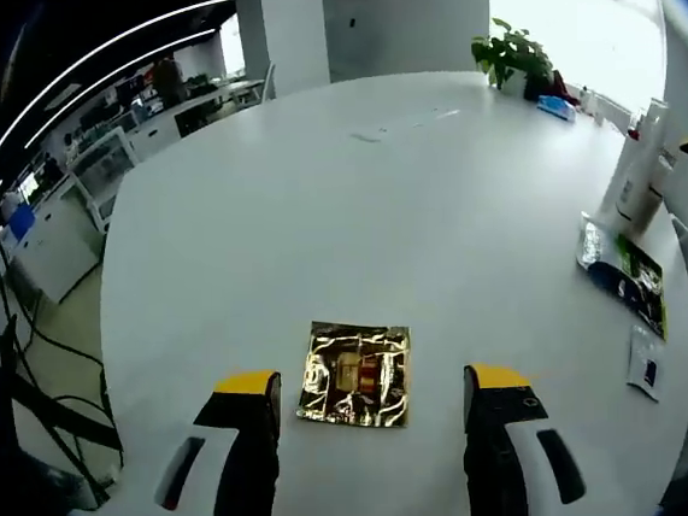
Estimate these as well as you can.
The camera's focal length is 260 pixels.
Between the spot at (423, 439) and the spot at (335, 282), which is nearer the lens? the spot at (423, 439)
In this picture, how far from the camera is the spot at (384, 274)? 7 inches
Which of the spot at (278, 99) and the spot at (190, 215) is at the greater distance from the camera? the spot at (278, 99)
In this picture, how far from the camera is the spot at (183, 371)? 6 inches
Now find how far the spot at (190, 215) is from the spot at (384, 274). 10 inches
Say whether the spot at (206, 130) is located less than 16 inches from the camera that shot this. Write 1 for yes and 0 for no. 0
